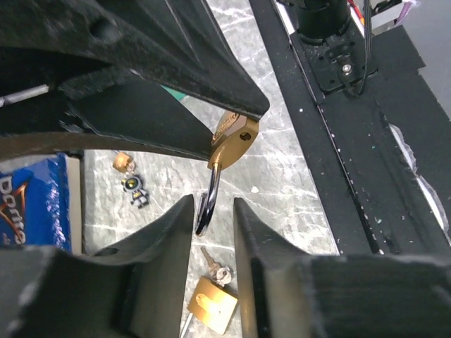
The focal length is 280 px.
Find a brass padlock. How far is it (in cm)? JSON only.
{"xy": [212, 305], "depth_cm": 32.8}
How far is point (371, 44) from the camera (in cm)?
33.4
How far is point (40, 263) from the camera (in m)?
0.033
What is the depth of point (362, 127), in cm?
32.5
